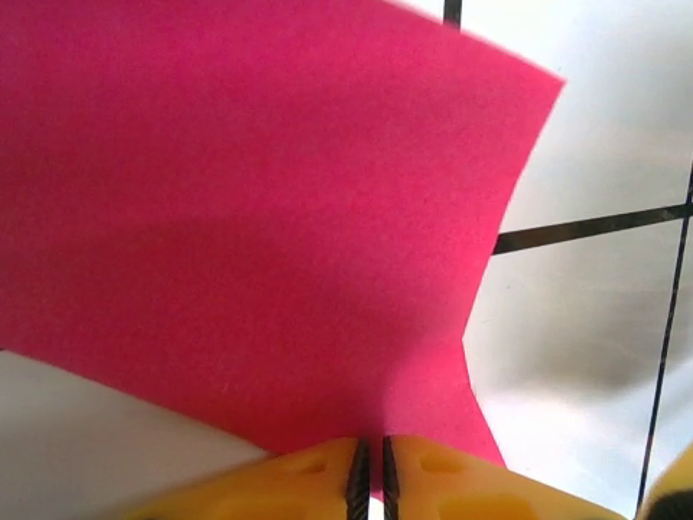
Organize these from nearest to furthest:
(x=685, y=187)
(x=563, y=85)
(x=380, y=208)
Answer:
1. (x=380, y=208)
2. (x=563, y=85)
3. (x=685, y=187)

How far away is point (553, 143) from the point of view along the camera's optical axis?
0.11 m

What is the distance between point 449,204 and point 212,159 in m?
0.04

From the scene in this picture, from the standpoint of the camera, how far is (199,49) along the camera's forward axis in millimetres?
64

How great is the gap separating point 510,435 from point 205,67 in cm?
9.8

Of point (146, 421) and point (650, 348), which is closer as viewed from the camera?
point (146, 421)

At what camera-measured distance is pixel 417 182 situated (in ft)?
0.28

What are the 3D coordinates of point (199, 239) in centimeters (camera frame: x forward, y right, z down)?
(6.8, -1.7, -0.2)

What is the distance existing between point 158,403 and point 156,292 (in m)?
0.01

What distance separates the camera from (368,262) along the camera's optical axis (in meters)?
0.08

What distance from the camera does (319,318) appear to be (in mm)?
81

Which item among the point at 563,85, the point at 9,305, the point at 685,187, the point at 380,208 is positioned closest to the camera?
the point at 9,305

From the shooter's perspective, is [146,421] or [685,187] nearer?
[146,421]

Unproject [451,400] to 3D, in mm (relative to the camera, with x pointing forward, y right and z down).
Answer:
(103, 19, 25)

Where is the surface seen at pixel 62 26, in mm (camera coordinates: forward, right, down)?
(56, -28, -23)

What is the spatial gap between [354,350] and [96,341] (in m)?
0.04

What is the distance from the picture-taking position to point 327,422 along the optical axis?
0.09 meters

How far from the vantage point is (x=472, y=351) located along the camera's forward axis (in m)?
0.11

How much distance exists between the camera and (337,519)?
2.60 inches

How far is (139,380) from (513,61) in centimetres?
7.7

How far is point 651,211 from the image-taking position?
0.14 meters

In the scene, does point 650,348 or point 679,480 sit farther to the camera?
point 650,348

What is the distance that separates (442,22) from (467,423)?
7.1cm
